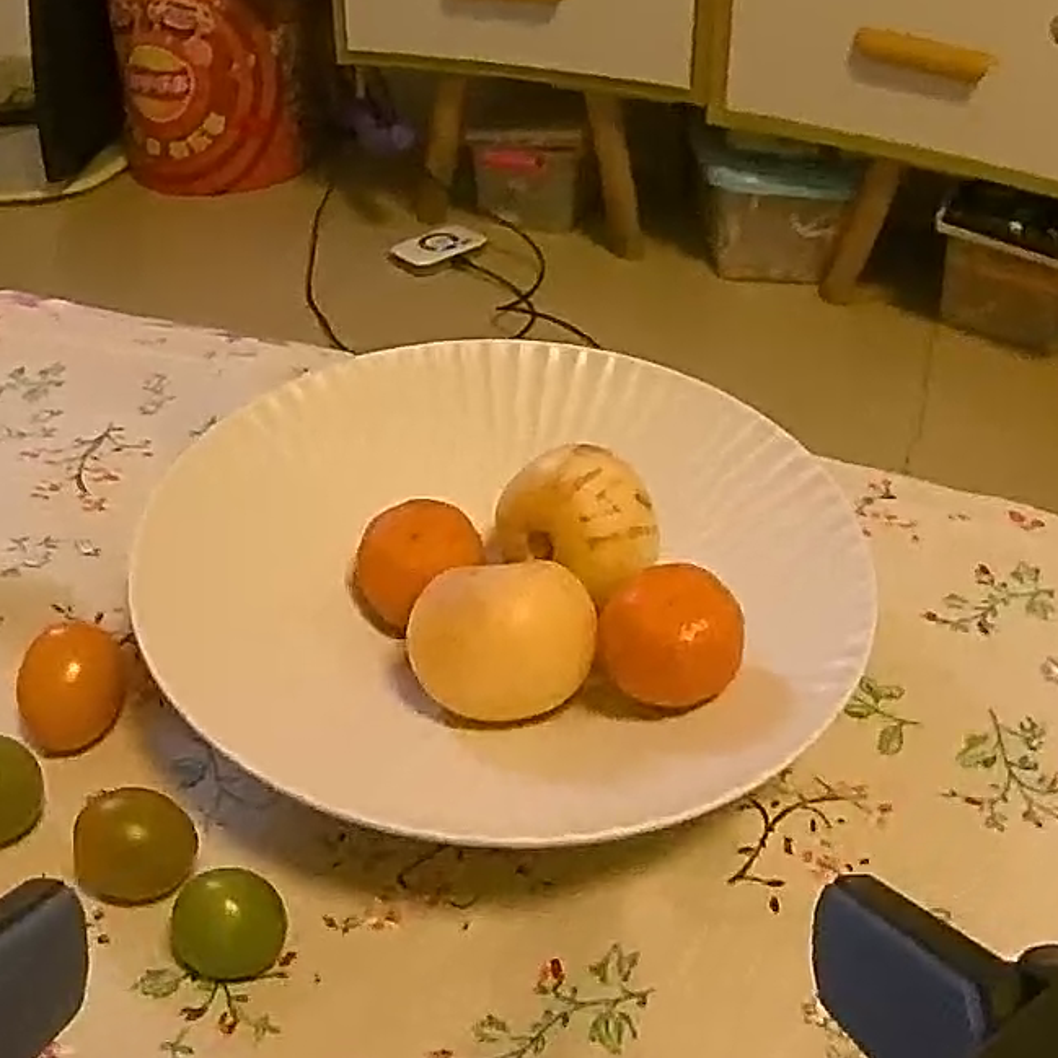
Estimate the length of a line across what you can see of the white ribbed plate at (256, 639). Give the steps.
Real size: about 20.5 cm
Opposite edges: (131, 594), (876, 594)
Apparent size = 876 - 131 = 745 px
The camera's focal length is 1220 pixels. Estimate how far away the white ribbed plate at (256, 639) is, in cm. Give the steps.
Distance from the camera = focal length * real size / apparent size = 1220 * 20.5 / 745 = 33.6 cm
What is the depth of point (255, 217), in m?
1.31
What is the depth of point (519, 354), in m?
0.41
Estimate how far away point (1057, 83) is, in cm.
88.7
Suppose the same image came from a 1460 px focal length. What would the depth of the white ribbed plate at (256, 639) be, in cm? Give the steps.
Distance from the camera = focal length * real size / apparent size = 1460 * 20.5 / 745 = 40.2 cm
